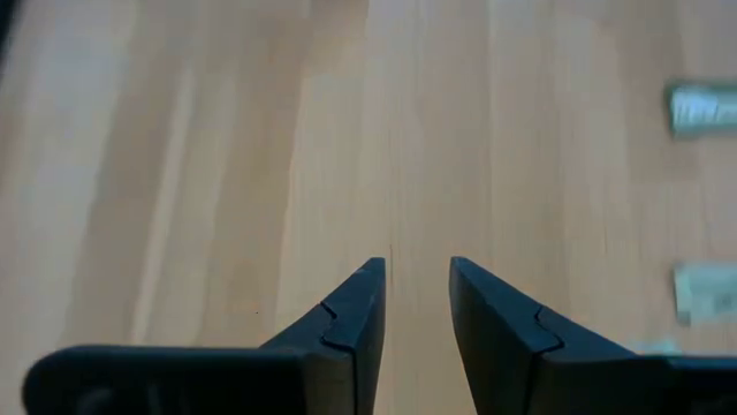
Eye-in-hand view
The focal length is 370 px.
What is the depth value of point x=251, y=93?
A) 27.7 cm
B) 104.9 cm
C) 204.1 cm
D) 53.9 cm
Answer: A
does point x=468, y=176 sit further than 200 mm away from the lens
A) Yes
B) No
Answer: A
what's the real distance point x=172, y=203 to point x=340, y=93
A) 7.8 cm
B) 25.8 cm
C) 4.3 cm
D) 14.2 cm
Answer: D
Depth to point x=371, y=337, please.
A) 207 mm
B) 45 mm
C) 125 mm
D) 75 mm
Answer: D
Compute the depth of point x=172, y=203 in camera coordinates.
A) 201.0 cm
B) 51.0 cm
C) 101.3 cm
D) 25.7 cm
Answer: D
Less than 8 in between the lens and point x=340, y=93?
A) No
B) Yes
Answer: A
